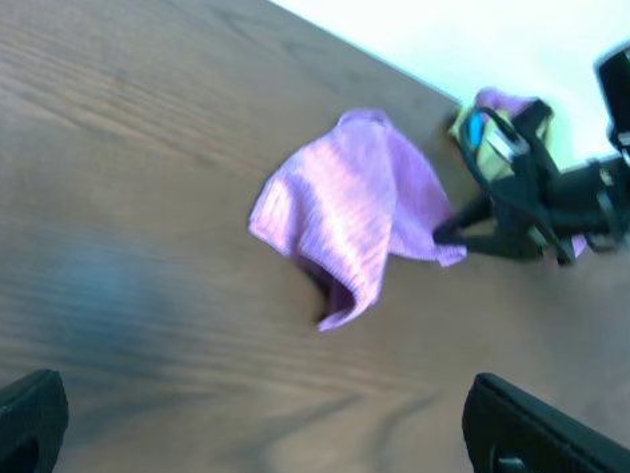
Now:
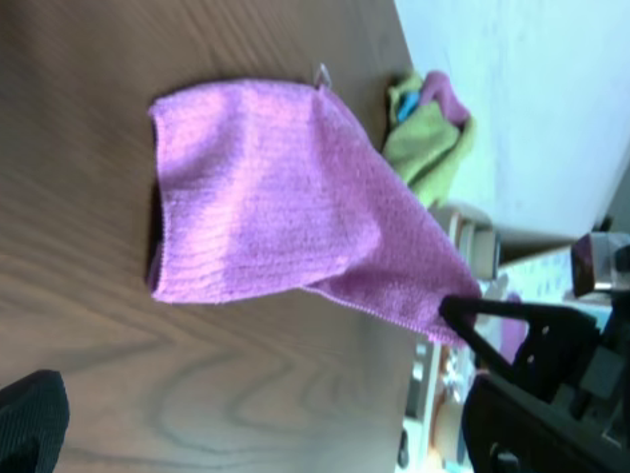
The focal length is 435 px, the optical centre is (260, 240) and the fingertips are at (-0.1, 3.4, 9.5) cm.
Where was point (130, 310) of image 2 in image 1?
[312, 376]
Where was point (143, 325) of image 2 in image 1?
[329, 385]
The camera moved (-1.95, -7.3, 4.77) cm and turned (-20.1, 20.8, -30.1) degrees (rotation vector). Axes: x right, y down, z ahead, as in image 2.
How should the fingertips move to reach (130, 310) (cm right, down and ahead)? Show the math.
In image 1: (312, 376)
Lens distortion: small
Corrected for the turn = (312, 376) rotated by (20.1, -20.8, 30.1) degrees = (122, 193)
Disparity in y = 193 - 310 = -117 px
Pixels from centre = 193 - 240 = -47 px
Depth = (focal length * move down - pixels from centre * move ahead) / disparity = (435 * (-7.3) - (-47) * 4.77) / (-117) = (-3175.5 - (-224.19)) / (-117) = -2951.31 / (-117) = 25.2 cm
Right of the camera = (x - centre x) * depth / focal length = (130 - 260) * 25.2 / 435 = -7.5 cm
Down from the camera = (y - centre y) * depth / focal length = (310 - 240) * 25.2 / 435 = 4.1 cm
Offset = (right, down, depth) - fingertips = (-7.5, 4.1, 25.2) - (-0.1, 3.4, 9.5) = (-7.4, 0.7, 15.7) cm
If I closed now, would that point be between the fingertips? no
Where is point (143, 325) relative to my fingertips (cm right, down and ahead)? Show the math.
In image 1: (329, 385)
Lens distortion: small
Corrected for the turn = (329, 385) rotated by (20.1, -20.8, 30.1) degrees = (134, 208)
Disparity in y = 208 - 325 = -117 px
Pixels from centre = 208 - 240 = -32 px
Depth = (focal length * move down - pixels from centre * move ahead) / disparity = (435 * (-7.3) - (-32) * 4.77) / (-117) = (-3175.5 - (-152.64)) / (-117) = -3022.86 / (-117) = 25.8 cm
Right of the camera = (x - centre x) * depth / focal length = (143 - 260) * 25.8 / 435 = -6.9 cm
Down from the camera = (y - centre y) * depth / focal length = (325 - 240) * 25.8 / 435 = 5.0 cm
Offset = (right, down, depth) - fingertips = (-6.9, 5.0, 25.8) - (-0.1, 3.4, 9.5) = (-6.8, 1.6, 16.3) cm
If I closed now, would that point be between the fingertips? no
